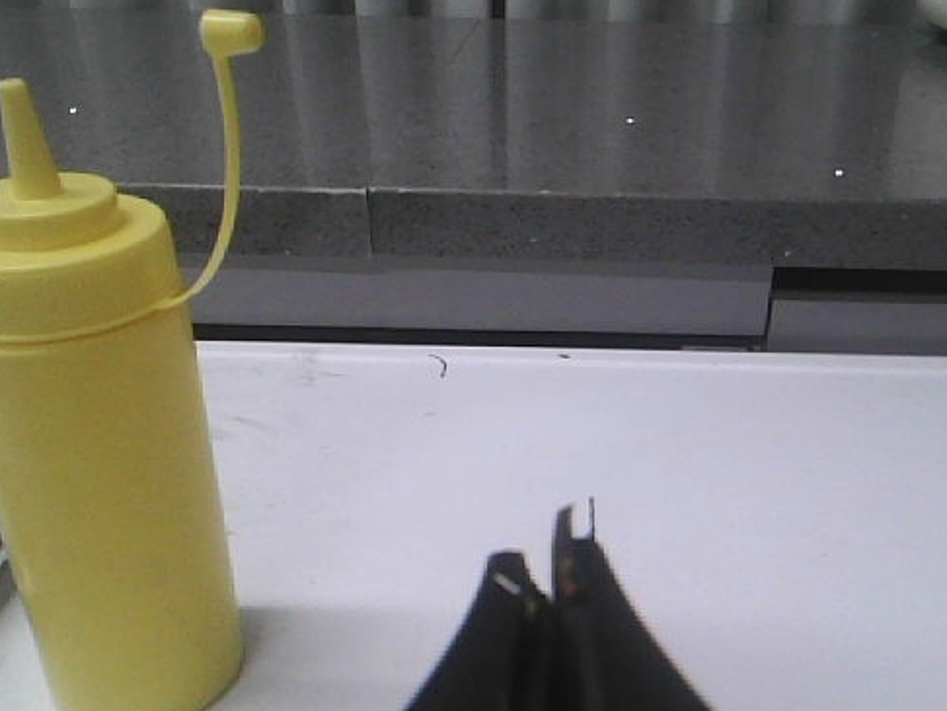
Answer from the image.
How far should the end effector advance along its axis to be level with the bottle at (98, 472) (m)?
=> Approx. 0.137 metres.
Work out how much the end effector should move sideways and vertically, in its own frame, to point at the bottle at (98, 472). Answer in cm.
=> 12.2 centimetres left; 5.1 centimetres down.
